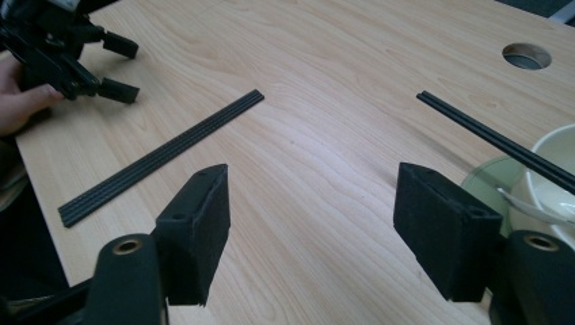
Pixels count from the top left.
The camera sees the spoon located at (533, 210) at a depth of 17.9 cm.
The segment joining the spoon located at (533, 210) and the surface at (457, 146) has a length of 11.5 cm.
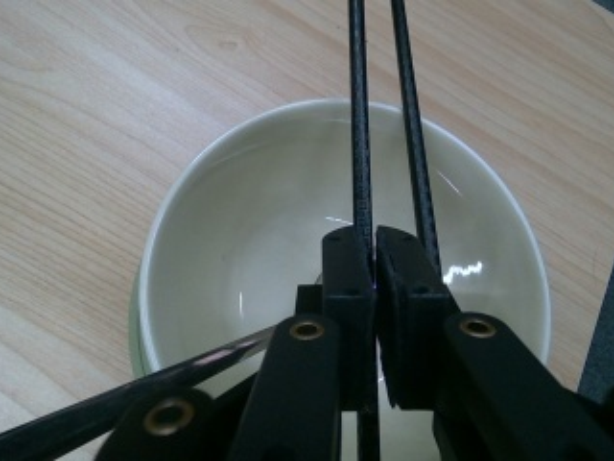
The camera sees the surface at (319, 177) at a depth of 16.3 cm.
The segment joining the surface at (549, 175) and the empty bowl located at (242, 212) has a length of 17.5 cm.
